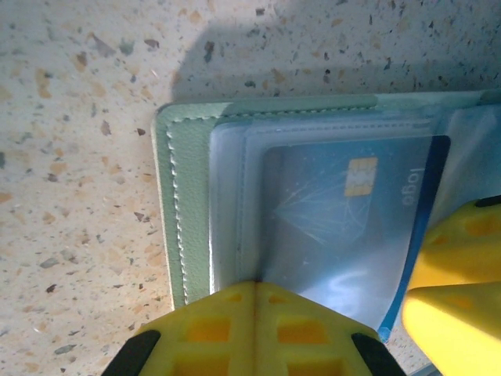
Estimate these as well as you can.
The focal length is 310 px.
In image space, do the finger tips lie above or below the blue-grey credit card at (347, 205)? Below.
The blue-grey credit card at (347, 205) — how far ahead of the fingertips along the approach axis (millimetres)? 16 mm.
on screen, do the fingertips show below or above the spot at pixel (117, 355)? Above.
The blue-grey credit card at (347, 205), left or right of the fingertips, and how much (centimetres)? 3 cm right.
